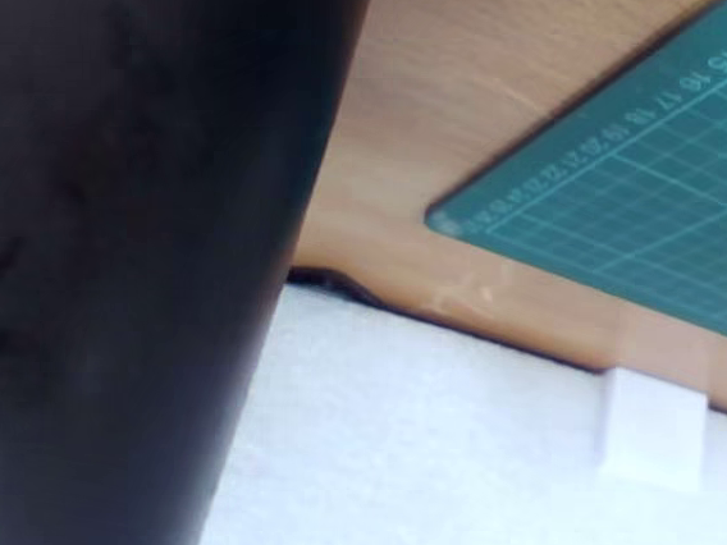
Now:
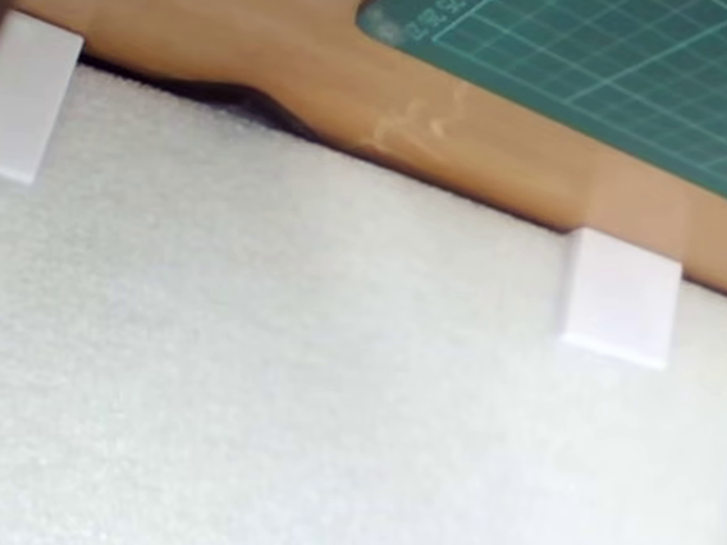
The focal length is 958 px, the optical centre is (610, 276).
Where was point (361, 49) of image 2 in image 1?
[426, 239]
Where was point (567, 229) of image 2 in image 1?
[602, 370]
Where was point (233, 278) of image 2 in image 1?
[316, 431]
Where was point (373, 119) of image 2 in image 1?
[433, 289]
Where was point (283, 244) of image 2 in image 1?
[358, 399]
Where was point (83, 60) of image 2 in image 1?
hidden
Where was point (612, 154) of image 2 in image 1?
[637, 307]
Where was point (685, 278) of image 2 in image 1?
[711, 407]
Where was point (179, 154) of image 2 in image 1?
[272, 327]
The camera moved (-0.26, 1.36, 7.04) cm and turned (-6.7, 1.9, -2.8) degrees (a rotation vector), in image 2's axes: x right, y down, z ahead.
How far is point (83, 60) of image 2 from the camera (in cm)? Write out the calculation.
Match in image 1: hidden, so can't triangulate
Depth by eye ~ 44.4 cm
